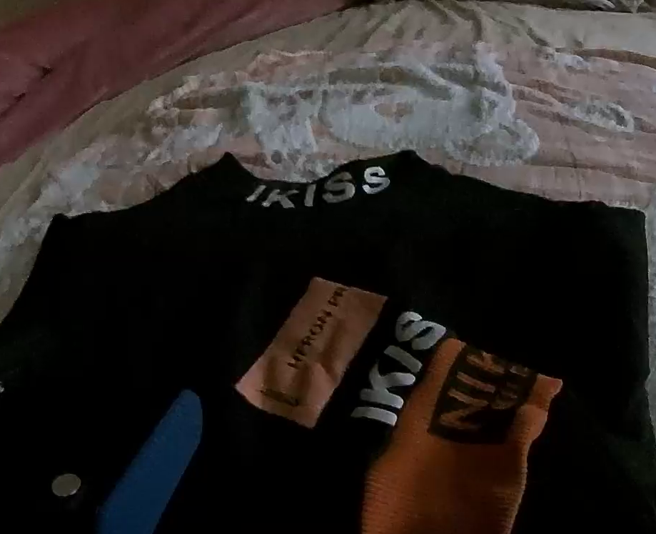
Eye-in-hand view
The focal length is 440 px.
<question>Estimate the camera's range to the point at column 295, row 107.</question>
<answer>Approximately 16.4 in.</answer>
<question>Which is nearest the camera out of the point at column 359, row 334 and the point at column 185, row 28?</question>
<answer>The point at column 359, row 334.</answer>
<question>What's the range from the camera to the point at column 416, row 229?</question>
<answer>Approximately 9.1 in.</answer>
